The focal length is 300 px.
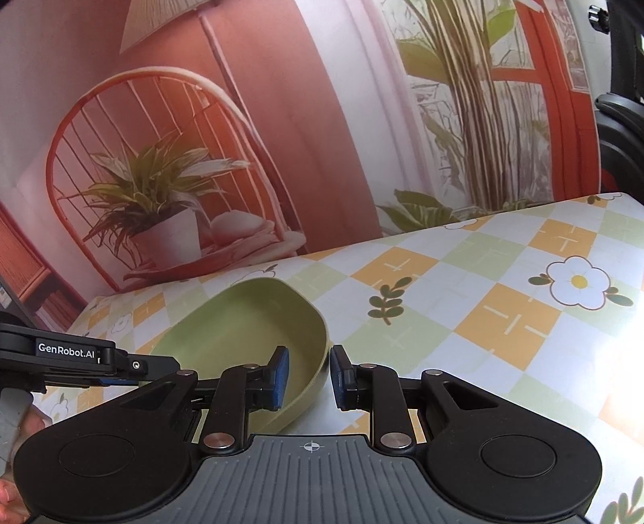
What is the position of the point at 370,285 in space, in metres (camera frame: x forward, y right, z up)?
(0.239, 0.051, -0.003)

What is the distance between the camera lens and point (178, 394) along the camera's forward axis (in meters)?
0.074

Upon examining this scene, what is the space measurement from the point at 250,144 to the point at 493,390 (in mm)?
369

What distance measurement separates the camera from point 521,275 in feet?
0.586

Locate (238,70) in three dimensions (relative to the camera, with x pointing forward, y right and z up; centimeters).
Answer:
(28.8, -8.3, 25.2)

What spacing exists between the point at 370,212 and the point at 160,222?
32.6cm

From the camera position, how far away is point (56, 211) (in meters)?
0.396

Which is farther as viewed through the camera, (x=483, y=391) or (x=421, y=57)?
(x=421, y=57)

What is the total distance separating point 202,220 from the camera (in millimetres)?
438

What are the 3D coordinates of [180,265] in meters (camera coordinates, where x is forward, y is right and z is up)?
(0.480, -0.216, 0.027)

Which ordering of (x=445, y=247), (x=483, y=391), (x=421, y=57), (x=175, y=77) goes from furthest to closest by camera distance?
(x=175, y=77) > (x=421, y=57) > (x=445, y=247) > (x=483, y=391)

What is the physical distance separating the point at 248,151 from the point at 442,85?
264 millimetres

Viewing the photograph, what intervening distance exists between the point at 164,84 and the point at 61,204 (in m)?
0.297

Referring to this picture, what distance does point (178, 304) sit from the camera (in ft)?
1.119

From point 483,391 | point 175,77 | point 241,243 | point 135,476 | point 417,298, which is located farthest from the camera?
point 241,243

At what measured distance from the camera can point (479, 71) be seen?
258 mm

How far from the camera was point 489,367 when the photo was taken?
0.470 feet

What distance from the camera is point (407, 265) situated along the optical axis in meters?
0.241

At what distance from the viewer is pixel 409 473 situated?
1.81 inches

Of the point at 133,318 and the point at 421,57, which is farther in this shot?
the point at 133,318

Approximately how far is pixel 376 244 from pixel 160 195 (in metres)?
0.327

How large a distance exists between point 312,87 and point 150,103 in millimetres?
213
